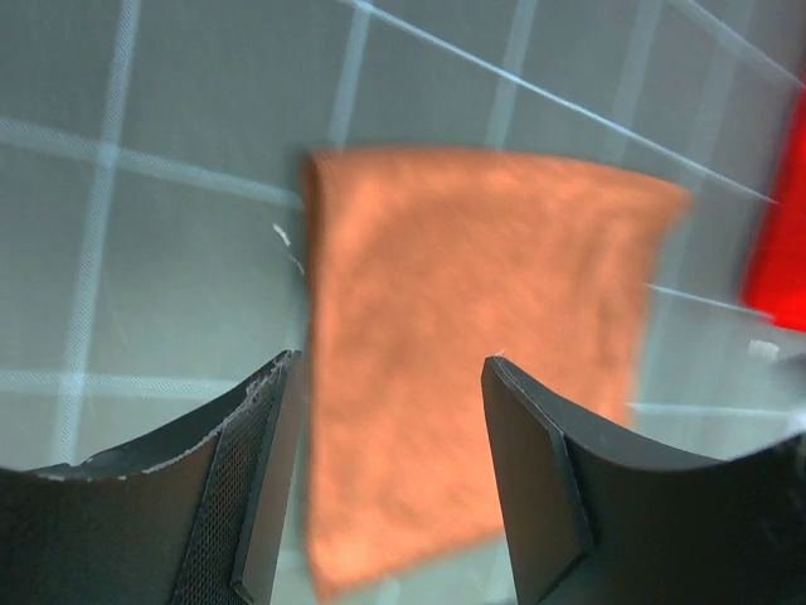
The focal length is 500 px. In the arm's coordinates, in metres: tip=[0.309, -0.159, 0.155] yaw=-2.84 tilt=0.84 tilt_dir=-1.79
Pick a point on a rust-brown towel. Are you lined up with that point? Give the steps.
Rust-brown towel: pixel (455, 257)
Spot straight below the gripper: (269, 299)
Offset right in the picture ≈ 0.117 m
Offset up in the picture ≈ 0.018 m
Picture right, in the arm's axes = (cos(yaw), sin(yaw)) = (cos(-2.84), sin(-2.84)) = (-0.955, -0.297)
Picture up, in the arm's axes = (-sin(yaw), cos(yaw)) = (0.297, -0.955)
Move = offset right × picture right + offset up × picture up = 0.117 × (-0.955, -0.297) + 0.018 × (0.297, -0.955) = (-0.106, -0.052) m
Target = tip + move = (0.309, -0.159) + (-0.106, -0.052) = (0.203, -0.211) m
Distance to move = √((-0.106)² + (-0.052)²) = 0.118 m
Lined up (within 0.02 m)? 0.118 ≥ 0.02, so no
